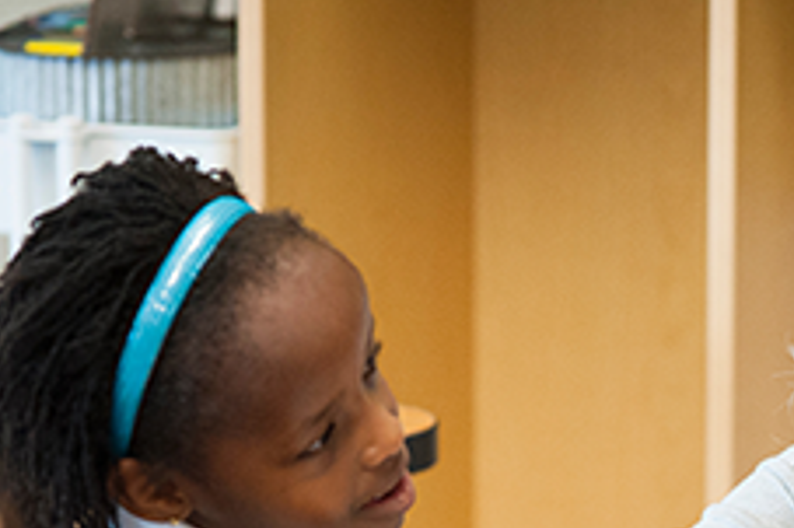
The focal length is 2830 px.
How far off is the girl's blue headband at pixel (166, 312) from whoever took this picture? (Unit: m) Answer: 1.25 metres
